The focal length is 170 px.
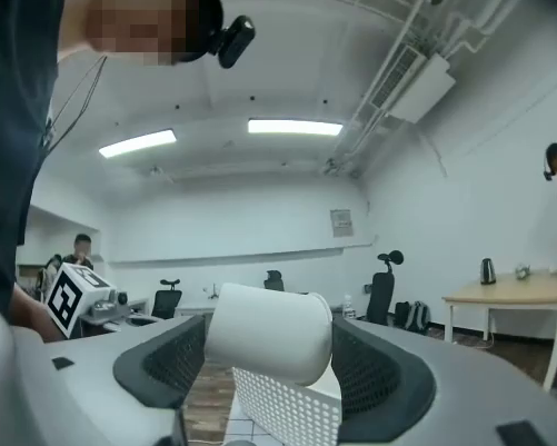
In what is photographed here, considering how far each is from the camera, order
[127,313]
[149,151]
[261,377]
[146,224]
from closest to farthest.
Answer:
[127,313], [261,377], [149,151], [146,224]

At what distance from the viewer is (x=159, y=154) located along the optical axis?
8.451ft

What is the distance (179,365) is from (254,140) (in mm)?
3157

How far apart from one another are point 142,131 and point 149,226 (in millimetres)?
1795

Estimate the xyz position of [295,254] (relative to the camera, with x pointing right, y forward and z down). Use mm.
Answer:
(312, 3070, 572)

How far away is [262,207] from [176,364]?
3.18 metres

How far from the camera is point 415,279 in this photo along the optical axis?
7.310 ft

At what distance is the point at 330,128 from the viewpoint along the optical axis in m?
2.08

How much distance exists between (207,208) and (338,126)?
2591mm

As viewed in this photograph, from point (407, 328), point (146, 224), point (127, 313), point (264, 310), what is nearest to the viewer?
point (264, 310)

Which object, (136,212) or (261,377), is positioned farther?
(136,212)

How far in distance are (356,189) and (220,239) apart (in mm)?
3016

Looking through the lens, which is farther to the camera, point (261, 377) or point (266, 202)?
point (266, 202)

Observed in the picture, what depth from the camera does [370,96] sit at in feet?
6.39

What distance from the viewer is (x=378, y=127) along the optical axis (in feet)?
8.18

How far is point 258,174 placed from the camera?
3.39m

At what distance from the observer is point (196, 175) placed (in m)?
3.12

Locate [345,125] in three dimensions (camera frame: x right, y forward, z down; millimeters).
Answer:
(1017, 2328, -1484)

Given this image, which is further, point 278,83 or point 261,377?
point 278,83

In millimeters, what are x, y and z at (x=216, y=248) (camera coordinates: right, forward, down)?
(-1131, 2906, 458)

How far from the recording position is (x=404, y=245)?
2515 millimetres

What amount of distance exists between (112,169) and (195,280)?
2901mm

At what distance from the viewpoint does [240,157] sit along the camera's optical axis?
10.202ft
